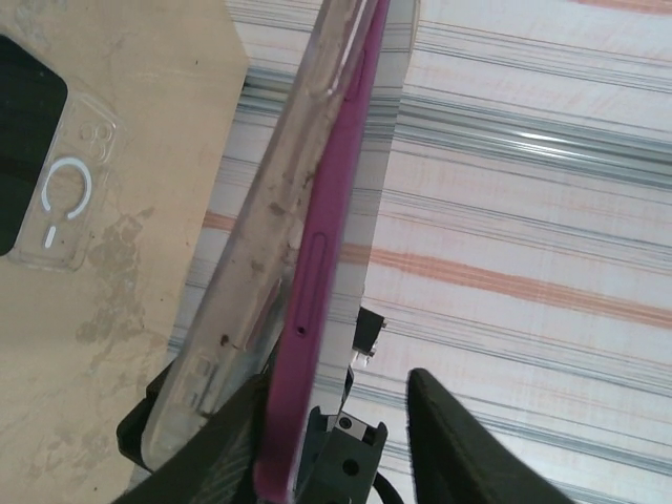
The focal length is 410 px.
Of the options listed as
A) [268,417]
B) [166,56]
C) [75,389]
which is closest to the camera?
[268,417]

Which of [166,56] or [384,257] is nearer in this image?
[166,56]

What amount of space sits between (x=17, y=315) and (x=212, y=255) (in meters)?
0.388

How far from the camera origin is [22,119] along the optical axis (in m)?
0.298

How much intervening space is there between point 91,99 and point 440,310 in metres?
0.563

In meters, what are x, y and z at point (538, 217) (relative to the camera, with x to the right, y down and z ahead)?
(0.354, -0.054, 0.699)

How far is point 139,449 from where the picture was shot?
0.162 meters

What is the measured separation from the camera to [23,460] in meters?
0.382

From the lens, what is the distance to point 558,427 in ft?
2.120

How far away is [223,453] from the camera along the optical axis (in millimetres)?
67

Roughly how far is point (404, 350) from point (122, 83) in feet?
1.779

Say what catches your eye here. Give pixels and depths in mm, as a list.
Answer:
- purple phone (313,305): 85 mm

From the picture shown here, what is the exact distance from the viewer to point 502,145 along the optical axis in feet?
2.332

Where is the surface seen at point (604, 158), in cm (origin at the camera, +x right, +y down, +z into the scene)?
(46.3, -15.5, 68.8)

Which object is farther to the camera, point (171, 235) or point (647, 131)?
point (647, 131)

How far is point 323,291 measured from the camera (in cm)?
8.5

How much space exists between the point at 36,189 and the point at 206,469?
0.356 metres

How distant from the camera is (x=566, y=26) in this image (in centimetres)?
47.5
